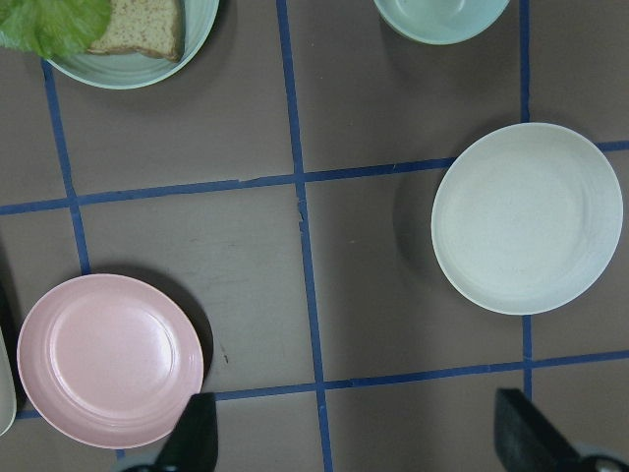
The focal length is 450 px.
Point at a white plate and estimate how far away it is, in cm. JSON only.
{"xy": [526, 219], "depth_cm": 49.2}
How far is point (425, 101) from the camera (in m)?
0.476
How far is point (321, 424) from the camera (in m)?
0.541
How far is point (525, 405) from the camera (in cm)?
13.3
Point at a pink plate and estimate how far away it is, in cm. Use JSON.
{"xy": [111, 359], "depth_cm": 52.2}
